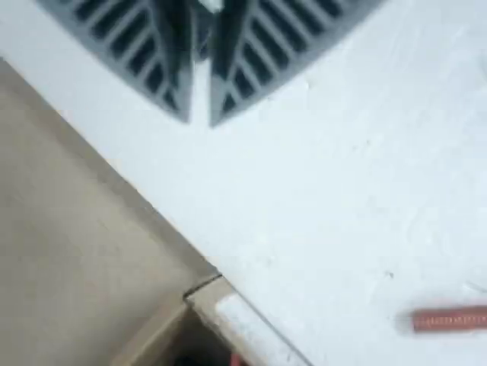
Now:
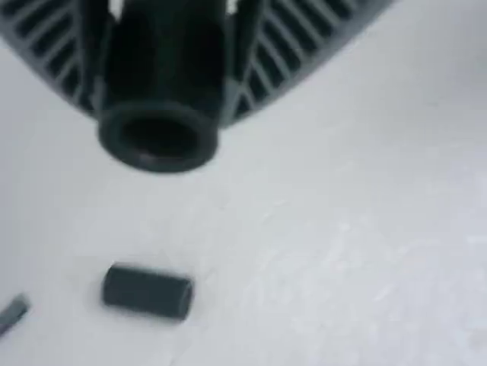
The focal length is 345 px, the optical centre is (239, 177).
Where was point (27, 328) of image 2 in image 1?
out of view
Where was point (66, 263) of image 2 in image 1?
out of view
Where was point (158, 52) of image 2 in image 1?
moved
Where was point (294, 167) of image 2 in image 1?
out of view
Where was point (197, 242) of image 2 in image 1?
out of view
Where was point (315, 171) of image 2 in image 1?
out of view
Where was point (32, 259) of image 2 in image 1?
out of view
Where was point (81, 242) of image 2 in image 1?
out of view
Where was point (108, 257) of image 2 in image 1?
out of view
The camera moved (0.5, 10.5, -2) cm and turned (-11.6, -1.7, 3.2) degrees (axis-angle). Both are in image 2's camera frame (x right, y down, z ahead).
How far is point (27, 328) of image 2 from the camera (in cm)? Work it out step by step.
In image 1: out of view, so can't triangulate
Depth by eye ≈ 27.7 cm
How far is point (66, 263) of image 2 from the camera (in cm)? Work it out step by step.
In image 1: out of view, so can't triangulate
Depth by eye ≈ 28.0 cm
